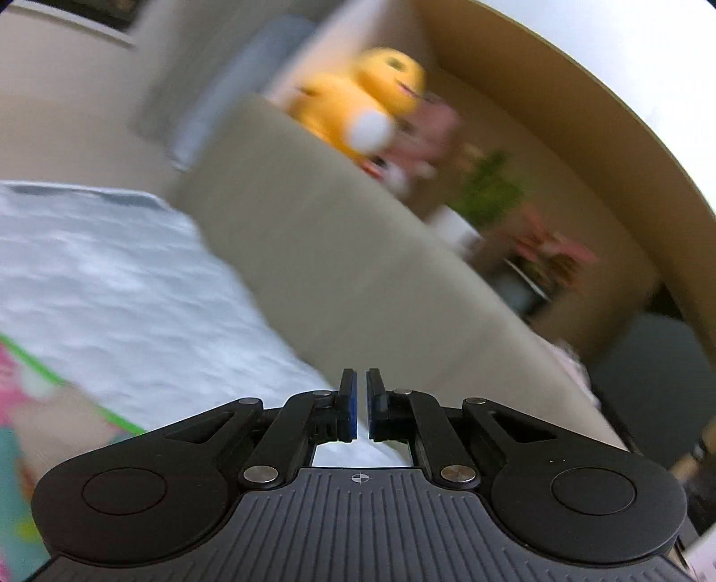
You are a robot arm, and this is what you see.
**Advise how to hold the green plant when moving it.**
Grip its pot, keeping it upright.

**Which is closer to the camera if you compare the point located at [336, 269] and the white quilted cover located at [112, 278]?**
the white quilted cover

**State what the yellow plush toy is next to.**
The yellow plush toy is next to a pinkish-brown plush toy.

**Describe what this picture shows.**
A tilted view from above a black two-fingered gripper shows a bed with a white quilted cover and a beige headboard, with plush toys and plants along a ledge behind it.

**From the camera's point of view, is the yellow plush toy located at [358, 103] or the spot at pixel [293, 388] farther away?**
the yellow plush toy located at [358, 103]

